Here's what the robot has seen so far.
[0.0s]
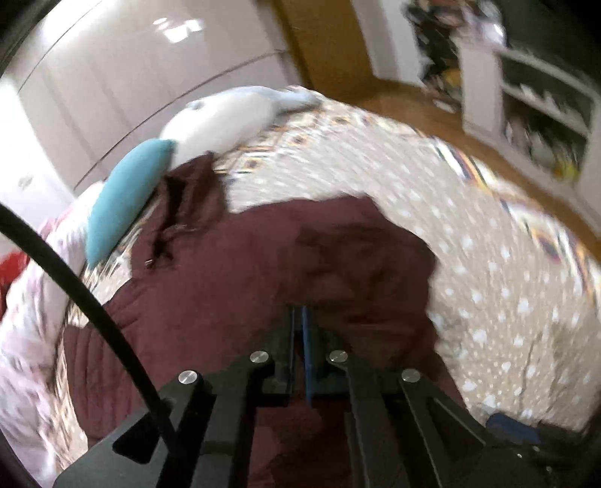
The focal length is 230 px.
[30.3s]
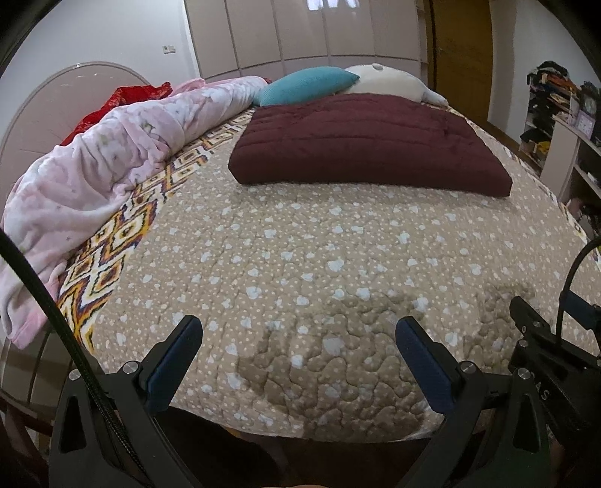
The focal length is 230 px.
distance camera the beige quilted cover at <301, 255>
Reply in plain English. It's about 27.0 cm away.
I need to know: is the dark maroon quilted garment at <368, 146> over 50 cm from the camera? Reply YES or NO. NO.
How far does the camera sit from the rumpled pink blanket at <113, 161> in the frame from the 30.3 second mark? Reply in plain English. Looks like 45.1 cm.
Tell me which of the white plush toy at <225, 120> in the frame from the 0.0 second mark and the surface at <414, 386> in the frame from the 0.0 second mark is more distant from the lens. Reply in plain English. My answer is the white plush toy at <225, 120> in the frame from the 0.0 second mark.
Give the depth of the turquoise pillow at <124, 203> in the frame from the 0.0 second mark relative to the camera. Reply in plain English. I'd say 49.0 cm.
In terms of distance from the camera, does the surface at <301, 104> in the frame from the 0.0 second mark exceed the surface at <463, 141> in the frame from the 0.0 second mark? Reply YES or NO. NO.
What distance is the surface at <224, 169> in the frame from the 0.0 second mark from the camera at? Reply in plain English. Approximately 52.7 cm.
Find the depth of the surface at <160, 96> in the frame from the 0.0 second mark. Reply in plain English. 120.8 cm or so.
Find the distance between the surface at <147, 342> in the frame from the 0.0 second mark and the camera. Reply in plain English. I'd estimate 22.3 cm.
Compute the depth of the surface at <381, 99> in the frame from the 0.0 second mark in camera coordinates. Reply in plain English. Approximately 191.7 cm.
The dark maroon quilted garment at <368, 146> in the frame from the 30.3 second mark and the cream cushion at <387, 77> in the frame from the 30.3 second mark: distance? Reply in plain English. That's roughly 74.1 cm.
